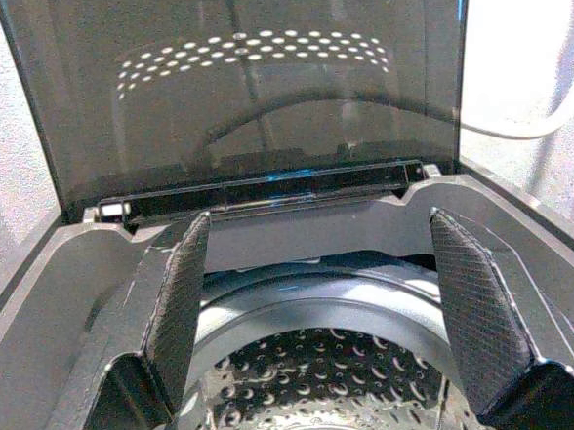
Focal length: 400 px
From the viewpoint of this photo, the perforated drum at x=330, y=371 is 621 millimeters away.
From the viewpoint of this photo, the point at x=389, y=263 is 476 millimeters away.
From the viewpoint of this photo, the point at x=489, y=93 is 600 millimeters away.
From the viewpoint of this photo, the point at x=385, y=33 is 381 millimeters away.
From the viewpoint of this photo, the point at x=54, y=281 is 326 millimeters away.
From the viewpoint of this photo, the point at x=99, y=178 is 398 millimeters away.
